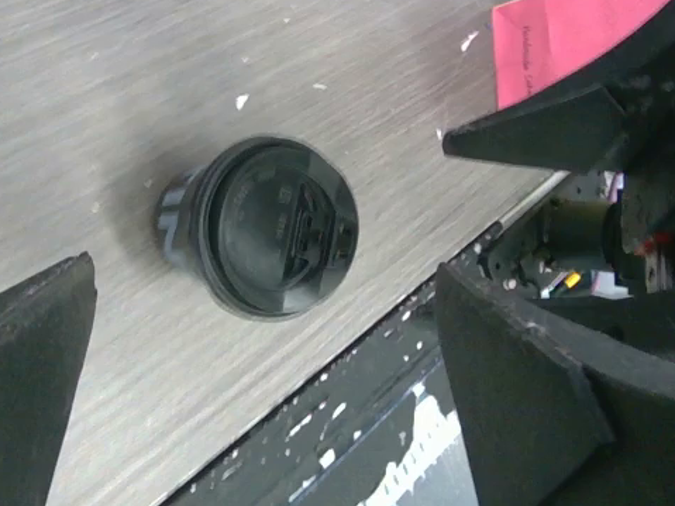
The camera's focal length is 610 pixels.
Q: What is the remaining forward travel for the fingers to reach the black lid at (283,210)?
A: Approx. 96mm
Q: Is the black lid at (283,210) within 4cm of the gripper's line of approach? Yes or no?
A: No
